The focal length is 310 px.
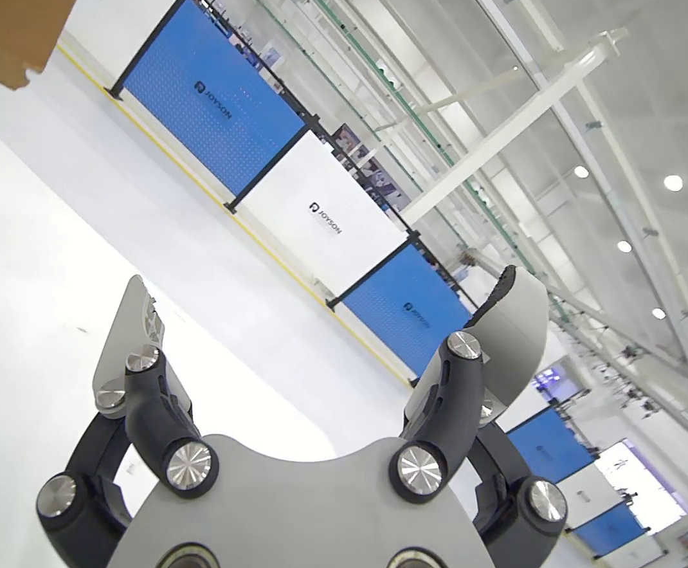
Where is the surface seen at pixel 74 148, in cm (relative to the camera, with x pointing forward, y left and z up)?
(155.1, 158.4, 78.0)

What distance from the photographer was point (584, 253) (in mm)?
4844

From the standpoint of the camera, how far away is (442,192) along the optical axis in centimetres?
356.8

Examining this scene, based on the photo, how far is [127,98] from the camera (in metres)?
2.40

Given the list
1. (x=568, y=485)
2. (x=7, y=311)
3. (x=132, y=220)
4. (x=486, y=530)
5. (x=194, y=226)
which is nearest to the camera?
(x=486, y=530)

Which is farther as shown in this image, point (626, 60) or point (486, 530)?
point (626, 60)

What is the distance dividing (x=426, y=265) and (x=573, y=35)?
9.864 feet

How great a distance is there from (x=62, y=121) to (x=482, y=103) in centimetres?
458.3

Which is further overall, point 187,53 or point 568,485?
point 568,485

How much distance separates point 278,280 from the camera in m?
2.67

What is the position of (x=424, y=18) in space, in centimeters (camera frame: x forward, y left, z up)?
(374.1, -107.8, 352.1)

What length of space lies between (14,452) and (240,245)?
2454 millimetres

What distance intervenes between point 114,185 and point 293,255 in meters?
1.75

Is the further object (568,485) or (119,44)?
(568,485)

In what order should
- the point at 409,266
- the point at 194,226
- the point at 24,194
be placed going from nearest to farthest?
1. the point at 24,194
2. the point at 194,226
3. the point at 409,266

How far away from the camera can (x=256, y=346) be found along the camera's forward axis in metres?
1.86

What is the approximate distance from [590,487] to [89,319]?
5.98m

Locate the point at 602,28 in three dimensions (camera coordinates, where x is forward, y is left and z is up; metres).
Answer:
(2.787, -2.634, 2.546)

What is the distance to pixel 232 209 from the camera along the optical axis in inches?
110.40

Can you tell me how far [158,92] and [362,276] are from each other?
2583 millimetres

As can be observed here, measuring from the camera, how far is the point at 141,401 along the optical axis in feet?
0.24

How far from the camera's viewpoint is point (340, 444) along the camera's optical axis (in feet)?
6.32

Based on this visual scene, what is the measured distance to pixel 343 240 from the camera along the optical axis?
10.303 ft
